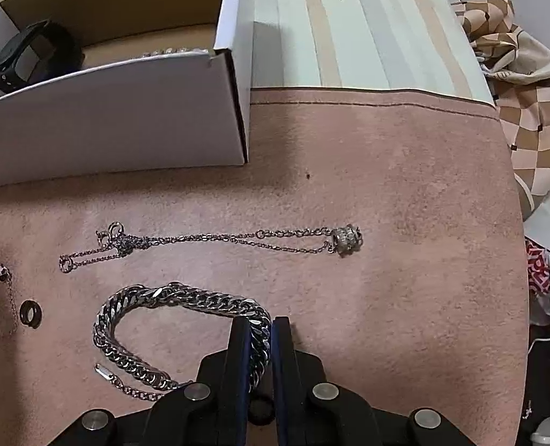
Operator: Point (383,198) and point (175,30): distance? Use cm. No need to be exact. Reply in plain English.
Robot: The 3D distance between point (383,198) and point (175,30) comes to 17 centimeters.
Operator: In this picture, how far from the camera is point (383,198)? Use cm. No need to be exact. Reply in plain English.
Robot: Point (383,198) sits 14 centimeters from the camera.
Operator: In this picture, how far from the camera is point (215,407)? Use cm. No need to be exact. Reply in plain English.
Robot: The range from the camera to point (215,407) is 7 centimeters.
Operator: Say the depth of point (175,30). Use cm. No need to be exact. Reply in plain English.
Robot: The distance between the lens and point (175,30) is 19 centimeters.
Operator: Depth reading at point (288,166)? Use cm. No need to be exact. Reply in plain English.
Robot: From the lens, point (288,166) is about 15 centimeters away.
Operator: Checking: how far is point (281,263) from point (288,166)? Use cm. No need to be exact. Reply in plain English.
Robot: As the crow flies, point (281,263) to point (288,166) is 5 centimeters.
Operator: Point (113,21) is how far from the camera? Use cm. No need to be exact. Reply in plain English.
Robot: The distance between the camera and point (113,21) comes out to 17 centimeters.
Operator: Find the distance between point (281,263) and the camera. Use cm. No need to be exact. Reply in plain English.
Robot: Point (281,263) is at a depth of 13 centimeters.
